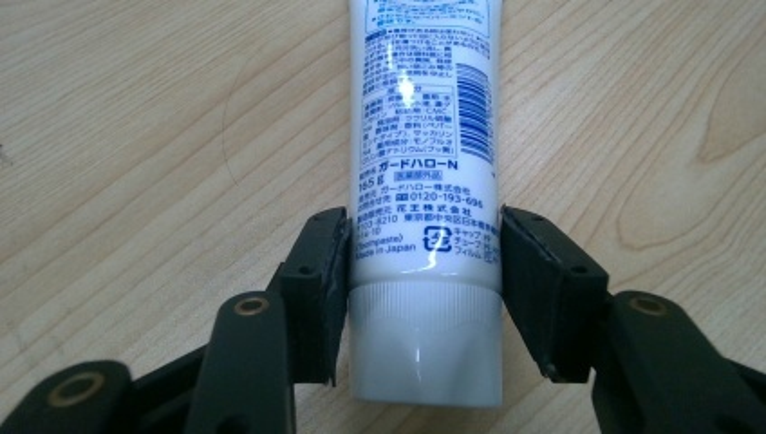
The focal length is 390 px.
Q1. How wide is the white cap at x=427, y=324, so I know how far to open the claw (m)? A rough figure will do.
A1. 0.03

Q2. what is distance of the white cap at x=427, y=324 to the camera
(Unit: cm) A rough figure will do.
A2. 7

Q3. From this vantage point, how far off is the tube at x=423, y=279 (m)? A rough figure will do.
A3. 0.08

